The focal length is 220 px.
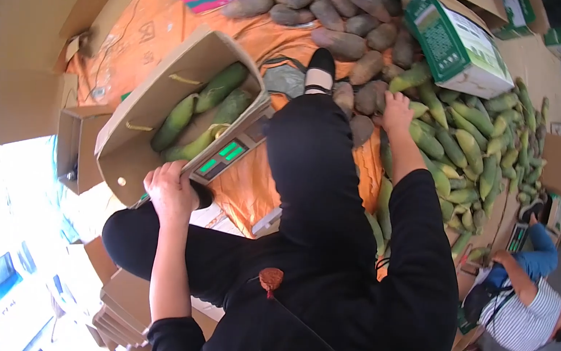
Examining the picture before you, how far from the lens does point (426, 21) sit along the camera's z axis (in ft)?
1.276

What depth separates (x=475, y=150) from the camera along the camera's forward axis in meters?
0.511

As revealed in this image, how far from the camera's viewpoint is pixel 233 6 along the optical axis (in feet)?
1.702

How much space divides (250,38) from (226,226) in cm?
64.6

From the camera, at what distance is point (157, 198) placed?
0.330 metres

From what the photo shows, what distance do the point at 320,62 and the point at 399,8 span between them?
1.181ft

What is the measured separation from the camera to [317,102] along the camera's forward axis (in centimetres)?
26.2

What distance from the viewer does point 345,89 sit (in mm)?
602

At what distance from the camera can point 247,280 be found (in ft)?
1.181

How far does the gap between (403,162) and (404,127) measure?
117mm

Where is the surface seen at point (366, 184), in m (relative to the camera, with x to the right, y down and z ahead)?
(0.291, 0.034, 0.719)

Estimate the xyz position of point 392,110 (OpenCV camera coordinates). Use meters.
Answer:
(0.286, -0.160, 0.496)

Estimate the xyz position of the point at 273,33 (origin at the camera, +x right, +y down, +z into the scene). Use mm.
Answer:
(-22, -448, 601)

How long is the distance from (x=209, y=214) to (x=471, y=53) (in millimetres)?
941

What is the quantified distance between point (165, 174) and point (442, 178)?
2.428 ft

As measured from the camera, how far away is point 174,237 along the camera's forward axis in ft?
1.071

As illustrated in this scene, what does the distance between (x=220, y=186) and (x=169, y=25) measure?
621mm

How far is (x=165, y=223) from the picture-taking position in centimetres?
32.9
